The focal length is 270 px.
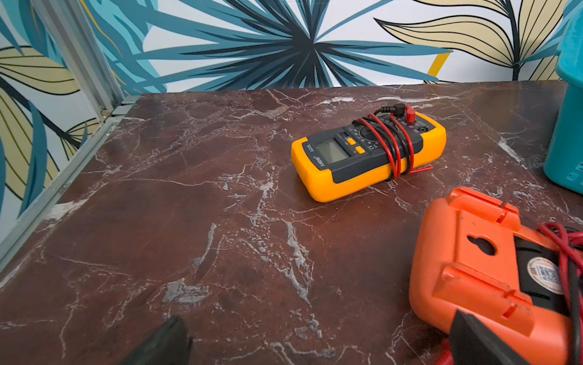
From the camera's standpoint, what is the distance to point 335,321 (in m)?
0.183

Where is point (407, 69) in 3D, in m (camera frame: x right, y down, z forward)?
(0.189, -0.173, 0.421)

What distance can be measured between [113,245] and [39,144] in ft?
0.721

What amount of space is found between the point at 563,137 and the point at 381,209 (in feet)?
0.557

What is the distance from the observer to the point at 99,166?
1.022 ft

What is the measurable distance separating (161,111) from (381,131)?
0.296 meters

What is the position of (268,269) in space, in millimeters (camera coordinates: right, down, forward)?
(-16, 62, 214)

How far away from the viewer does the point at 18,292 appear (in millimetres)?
220

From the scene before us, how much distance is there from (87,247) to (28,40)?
0.898ft

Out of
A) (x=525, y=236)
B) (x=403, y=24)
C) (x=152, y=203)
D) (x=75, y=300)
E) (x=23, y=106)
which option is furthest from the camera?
(x=403, y=24)

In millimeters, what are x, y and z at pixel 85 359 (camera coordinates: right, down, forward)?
(-123, 100, 185)

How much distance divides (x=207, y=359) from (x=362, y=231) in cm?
13.7

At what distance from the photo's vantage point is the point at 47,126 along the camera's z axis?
1.225ft

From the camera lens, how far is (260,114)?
365mm

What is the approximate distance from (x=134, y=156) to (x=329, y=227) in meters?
0.229

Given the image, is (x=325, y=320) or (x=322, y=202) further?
(x=322, y=202)

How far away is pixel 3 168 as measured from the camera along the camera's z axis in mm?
321

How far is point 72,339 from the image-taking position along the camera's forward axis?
19.3 cm

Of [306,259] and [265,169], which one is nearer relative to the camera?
[306,259]

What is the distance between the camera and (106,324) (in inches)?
7.78

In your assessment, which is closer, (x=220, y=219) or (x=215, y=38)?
(x=220, y=219)

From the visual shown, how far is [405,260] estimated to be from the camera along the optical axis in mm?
208

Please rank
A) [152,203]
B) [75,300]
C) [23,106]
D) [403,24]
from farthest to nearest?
[403,24] > [23,106] > [152,203] > [75,300]
